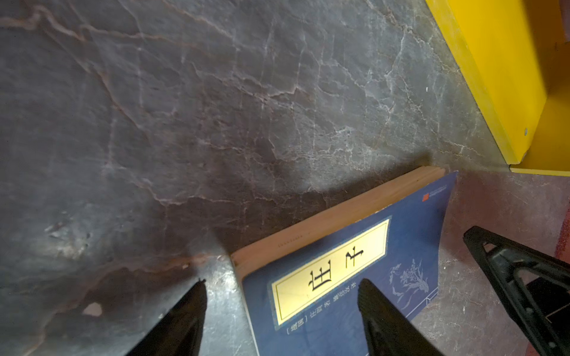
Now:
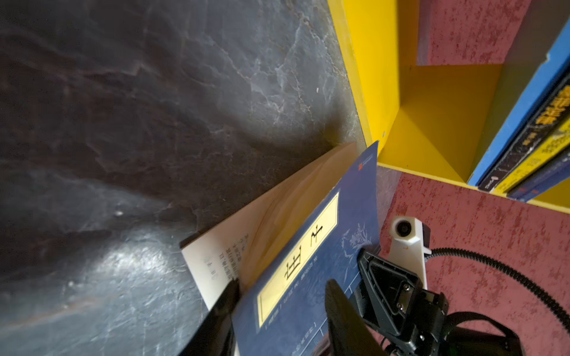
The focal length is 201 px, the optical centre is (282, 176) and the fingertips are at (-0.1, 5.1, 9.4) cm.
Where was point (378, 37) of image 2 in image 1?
[498, 23]
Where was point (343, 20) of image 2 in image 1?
[449, 17]
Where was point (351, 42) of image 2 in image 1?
[462, 35]
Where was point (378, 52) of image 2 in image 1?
[500, 37]
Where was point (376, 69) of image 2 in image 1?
[500, 56]
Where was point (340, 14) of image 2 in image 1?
[445, 12]
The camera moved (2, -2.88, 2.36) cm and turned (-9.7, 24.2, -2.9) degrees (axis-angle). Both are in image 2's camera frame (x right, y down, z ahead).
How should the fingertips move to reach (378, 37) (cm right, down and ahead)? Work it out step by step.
In image 1: (498, 23)
Lens distortion: small
Without the rotation = (498, 23) rotated by (9.7, -24.2, 2.9) degrees = (387, 27)
Shift in y = 27 - 37 = -10 px
Pixels from centre = 27 - 176 = -149 px
Depth = (focal length · move down - pixels from centre · move ahead) / shift = (201 · (-2.88) - (-149) · 2.36) / (-10) = (-578.88 - (-351.64)) / (-10) = -227.24 / (-10) = 22.7 cm
Right of the camera ≈ 10.9 cm
Down from the camera ≈ -14.8 cm
From the fingertips = (right, down, depth) - fingertips = (10.9, -14.8, 22.7) - (-0.1, 5.1, 9.4) = (11.0, -19.9, 13.3) cm
Between the fingers? no
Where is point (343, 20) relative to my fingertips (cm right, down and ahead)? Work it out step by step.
In image 1: (449, 17)
Lens distortion: small
Without the rotation = (449, 17) rotated by (9.7, -24.2, 2.9) degrees = (357, 7)
Shift in x = 357 - 343 = 14 px
Pixels from centre = 357 - 282 = 75 px
Depth = (focal length · move right - pixels from centre · move ahead) / shift = (201 · 2 - 75 · 2.36) / 14 = (402 - 177) / 14 = 225 / 14 = 16.1 cm
Right of the camera ≈ 4.9 cm
Down from the camera ≈ -11.7 cm
From the fingertips = (right, down, depth) - fingertips = (4.9, -11.7, 16.1) - (-0.1, 5.1, 9.4) = (5.0, -16.8, 6.7) cm
Between the fingers? no
